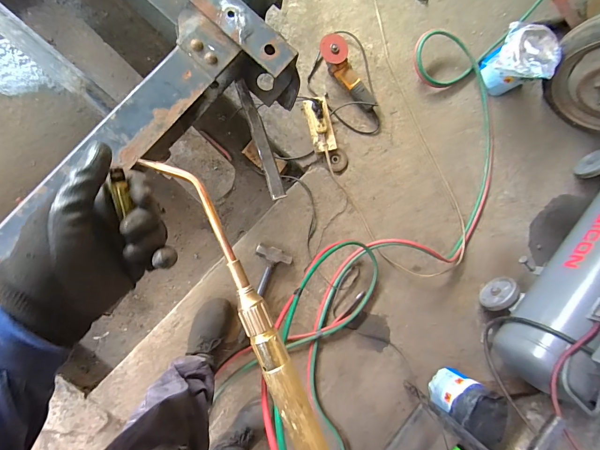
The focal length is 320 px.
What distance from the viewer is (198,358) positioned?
35.39 inches

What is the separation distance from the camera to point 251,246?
1127 millimetres

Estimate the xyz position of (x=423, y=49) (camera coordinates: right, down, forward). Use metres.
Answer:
(0.486, -0.686, 1.246)

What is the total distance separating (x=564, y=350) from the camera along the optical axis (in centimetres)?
100.3

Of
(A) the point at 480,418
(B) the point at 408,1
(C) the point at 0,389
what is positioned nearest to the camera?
(C) the point at 0,389

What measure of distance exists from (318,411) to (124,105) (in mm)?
1182

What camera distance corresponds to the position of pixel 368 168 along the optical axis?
120.6 centimetres

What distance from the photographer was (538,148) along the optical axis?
51.92 inches

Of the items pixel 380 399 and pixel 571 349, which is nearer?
pixel 571 349

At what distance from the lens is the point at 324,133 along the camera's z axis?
1134mm

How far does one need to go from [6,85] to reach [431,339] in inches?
72.17

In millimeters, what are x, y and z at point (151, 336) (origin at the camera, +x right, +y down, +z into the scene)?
(-500, 376, 1069)

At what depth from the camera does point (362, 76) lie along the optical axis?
3.940 ft

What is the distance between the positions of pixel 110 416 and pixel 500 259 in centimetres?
153.7

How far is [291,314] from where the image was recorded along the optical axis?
2.657ft

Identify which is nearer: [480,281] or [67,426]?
[67,426]

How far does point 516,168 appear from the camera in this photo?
132.7 cm

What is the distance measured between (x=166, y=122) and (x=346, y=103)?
2.956 ft

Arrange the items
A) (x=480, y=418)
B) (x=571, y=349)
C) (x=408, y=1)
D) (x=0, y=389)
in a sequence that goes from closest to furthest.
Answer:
(x=0, y=389) < (x=571, y=349) < (x=480, y=418) < (x=408, y=1)

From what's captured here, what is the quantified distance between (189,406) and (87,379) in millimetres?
674

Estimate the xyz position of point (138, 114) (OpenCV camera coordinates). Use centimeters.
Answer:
(-19.7, -13.4, 38.7)

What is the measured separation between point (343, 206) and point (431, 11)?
2.768 ft

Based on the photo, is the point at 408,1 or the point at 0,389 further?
the point at 408,1
